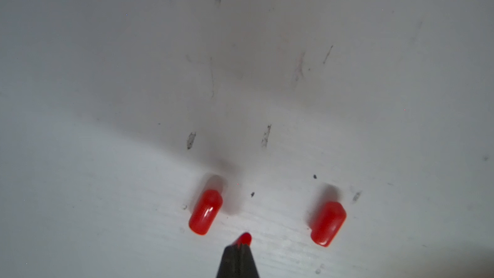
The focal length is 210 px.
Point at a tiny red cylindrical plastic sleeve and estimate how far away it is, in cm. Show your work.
Position in the image: (208, 205)
Opposite edges: (194, 232), (217, 190)
Size in pixels = √((217 - 194)² + (232 - 190)²) = 48 px
Actual size ≈ 2.5 cm
Distance = focal length · actual size / size in pixels = 210 · 2.5 / 48 = 10.9 cm
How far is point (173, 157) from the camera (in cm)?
11.4
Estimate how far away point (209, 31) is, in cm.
9.9
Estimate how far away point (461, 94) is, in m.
0.107
